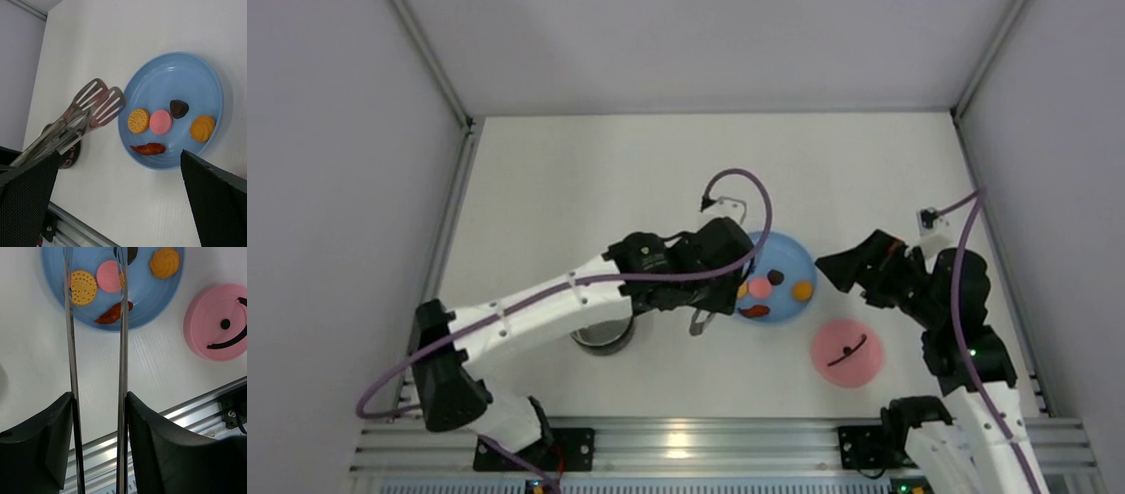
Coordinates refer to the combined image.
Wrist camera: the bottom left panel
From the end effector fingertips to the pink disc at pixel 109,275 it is 208 millimetres.
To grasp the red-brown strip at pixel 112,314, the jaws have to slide right.
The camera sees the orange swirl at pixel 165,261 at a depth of 277 millimetres.
